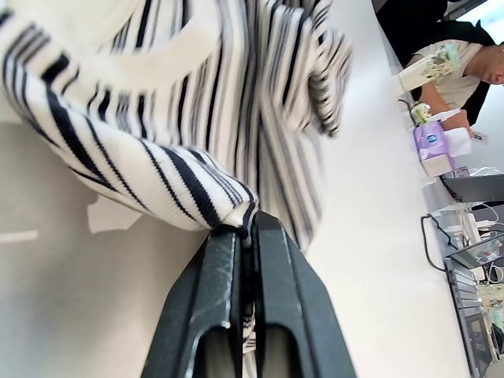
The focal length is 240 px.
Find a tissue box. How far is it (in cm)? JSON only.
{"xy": [433, 146], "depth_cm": 66.7}
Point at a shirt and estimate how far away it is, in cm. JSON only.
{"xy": [191, 116], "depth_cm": 12.7}
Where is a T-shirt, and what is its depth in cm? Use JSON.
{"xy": [455, 87], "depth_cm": 114.0}
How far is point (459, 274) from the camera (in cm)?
56.8
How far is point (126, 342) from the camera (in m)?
0.093
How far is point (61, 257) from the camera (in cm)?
8.7
